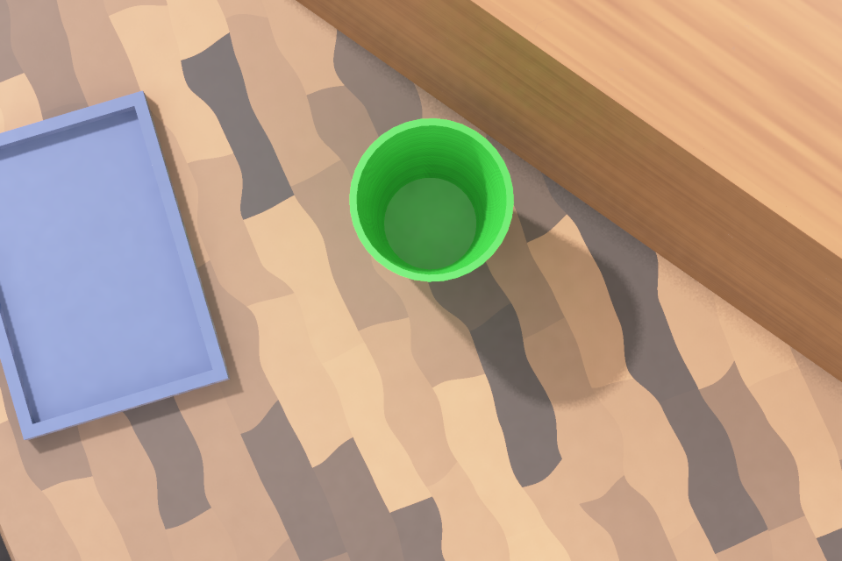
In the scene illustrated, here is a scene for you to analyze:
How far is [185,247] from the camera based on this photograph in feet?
3.675

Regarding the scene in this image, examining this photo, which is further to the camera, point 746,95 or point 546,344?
point 546,344

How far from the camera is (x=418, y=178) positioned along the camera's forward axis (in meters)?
1.129

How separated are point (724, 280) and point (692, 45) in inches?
9.13

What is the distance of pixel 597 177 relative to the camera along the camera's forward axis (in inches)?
41.06

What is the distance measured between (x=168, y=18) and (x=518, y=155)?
176 mm

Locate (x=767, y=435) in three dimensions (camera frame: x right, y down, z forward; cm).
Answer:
(16.0, 7.2, 112.6)

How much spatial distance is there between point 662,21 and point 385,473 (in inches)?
13.14

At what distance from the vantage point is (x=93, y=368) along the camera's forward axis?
1.125 meters

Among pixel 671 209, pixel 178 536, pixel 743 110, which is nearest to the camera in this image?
pixel 743 110

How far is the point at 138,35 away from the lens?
1.141 metres

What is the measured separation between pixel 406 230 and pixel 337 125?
0.060m

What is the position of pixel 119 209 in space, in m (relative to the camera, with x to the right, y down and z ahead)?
(-0.140, -0.033, 1.131)

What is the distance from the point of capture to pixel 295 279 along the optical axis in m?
1.132

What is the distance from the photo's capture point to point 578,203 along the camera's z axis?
3.723 ft

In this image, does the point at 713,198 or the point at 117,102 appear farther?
the point at 117,102

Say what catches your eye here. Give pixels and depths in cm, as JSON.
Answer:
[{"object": "tray", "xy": [96, 271], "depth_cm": 112.9}]

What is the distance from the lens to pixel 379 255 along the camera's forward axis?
1030 mm
